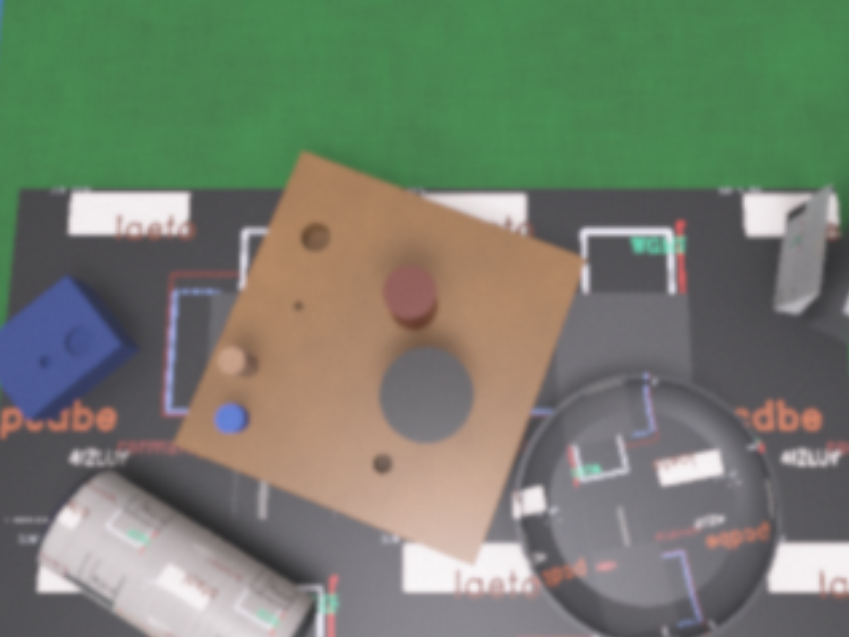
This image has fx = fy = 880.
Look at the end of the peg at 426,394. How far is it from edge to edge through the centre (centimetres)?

4.7 cm

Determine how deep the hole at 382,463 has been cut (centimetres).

1.7 cm

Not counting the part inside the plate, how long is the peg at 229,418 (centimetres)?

1.5 cm

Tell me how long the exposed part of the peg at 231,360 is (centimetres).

3.5 cm

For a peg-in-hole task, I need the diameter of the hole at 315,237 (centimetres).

1.6 cm

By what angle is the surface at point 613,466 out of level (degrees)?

0 degrees

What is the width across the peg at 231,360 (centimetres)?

1.3 cm

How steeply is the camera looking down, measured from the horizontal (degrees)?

83 degrees

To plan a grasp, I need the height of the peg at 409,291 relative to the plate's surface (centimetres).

5.2 cm

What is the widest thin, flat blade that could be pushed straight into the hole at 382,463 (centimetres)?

1.0 cm

